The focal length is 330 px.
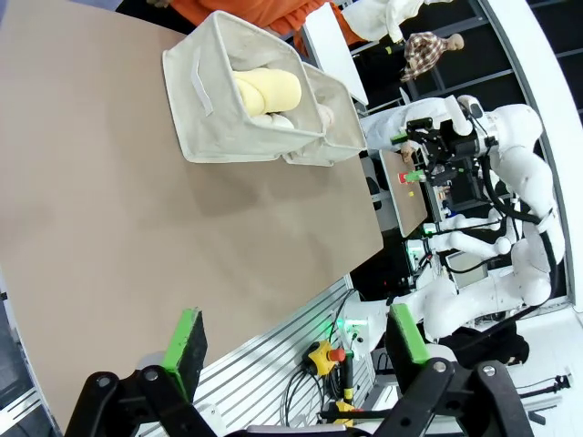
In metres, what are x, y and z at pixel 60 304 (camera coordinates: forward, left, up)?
(0.297, 0.256, -0.090)

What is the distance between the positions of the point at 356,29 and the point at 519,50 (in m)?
2.729

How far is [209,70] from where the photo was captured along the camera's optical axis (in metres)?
0.455

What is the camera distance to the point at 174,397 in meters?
0.096

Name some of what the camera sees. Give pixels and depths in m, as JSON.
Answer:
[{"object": "baskets", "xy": [219, 119], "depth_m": 0.465}, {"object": "emergency-stop button", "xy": [332, 355], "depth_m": 0.868}]

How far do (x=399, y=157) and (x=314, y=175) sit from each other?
1.751 metres

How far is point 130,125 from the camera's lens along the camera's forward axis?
17.02 inches

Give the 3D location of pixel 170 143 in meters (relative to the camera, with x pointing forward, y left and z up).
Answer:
(0.491, 0.191, 0.128)

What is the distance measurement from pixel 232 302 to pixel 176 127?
30.1 centimetres

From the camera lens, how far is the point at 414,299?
101.6 cm

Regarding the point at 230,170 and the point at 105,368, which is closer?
the point at 105,368

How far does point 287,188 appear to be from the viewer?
749 millimetres

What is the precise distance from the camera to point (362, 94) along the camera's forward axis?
163.4 cm

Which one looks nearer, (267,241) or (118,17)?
(118,17)

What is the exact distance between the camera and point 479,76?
3642 mm

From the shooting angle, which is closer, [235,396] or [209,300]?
[209,300]

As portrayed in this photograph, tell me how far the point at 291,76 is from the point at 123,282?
0.459m

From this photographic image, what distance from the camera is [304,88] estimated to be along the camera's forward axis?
676 mm
